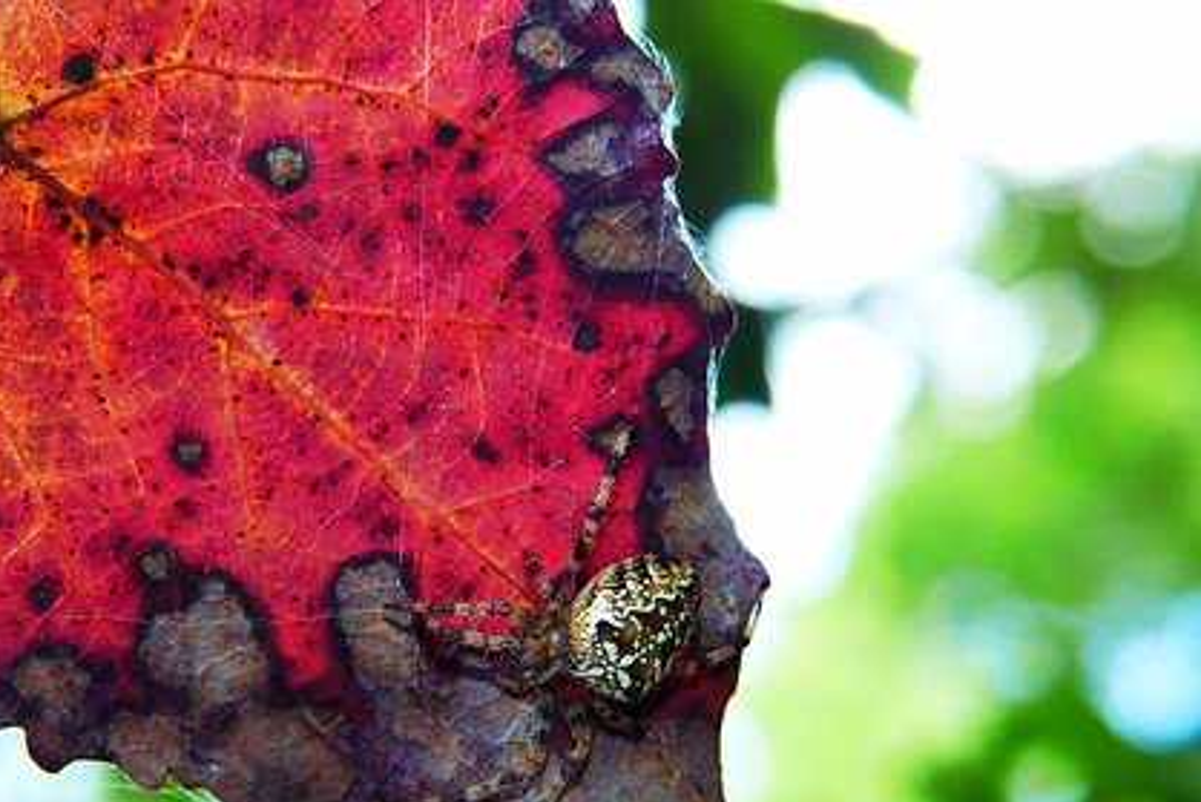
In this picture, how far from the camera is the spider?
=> 16.4 centimeters
